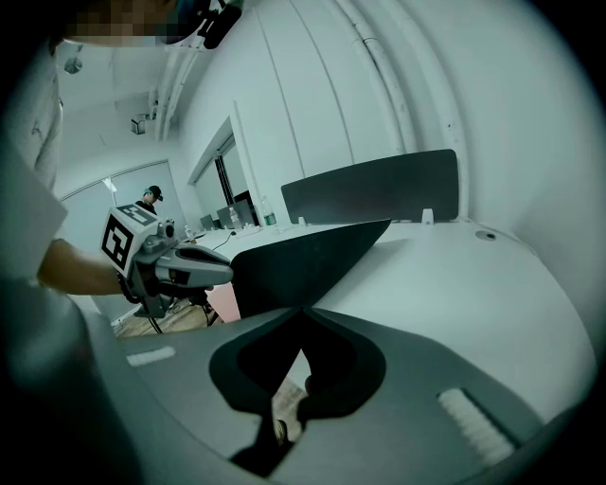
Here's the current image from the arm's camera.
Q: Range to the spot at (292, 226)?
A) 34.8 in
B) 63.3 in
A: A) 34.8 in
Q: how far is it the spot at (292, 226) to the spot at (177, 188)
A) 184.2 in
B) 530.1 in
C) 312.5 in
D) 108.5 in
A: D) 108.5 in
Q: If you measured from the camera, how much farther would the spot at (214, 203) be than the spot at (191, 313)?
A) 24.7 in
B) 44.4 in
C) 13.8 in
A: A) 24.7 in
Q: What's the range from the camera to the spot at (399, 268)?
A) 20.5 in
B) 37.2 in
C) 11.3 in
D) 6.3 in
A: C) 11.3 in
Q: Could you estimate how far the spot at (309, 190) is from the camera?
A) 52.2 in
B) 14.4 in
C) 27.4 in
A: C) 27.4 in
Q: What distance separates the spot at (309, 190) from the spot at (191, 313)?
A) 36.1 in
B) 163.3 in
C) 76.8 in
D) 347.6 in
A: C) 76.8 in
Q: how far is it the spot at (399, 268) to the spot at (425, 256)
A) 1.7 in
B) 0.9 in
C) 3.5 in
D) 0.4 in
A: C) 3.5 in
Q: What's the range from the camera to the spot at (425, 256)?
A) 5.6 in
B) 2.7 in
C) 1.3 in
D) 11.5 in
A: D) 11.5 in
